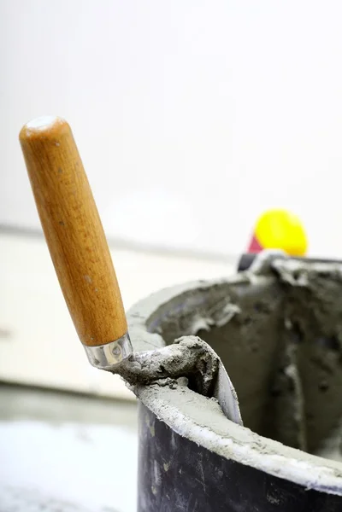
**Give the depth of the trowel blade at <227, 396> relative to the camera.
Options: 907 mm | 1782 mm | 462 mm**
462 mm

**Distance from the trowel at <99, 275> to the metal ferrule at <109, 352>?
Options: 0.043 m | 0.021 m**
0.043 m

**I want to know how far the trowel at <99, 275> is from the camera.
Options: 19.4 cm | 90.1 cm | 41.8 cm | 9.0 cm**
41.8 cm

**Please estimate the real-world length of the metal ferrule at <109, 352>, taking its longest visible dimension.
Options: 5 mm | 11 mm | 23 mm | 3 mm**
23 mm

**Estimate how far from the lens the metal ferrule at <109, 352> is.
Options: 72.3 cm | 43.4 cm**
43.4 cm

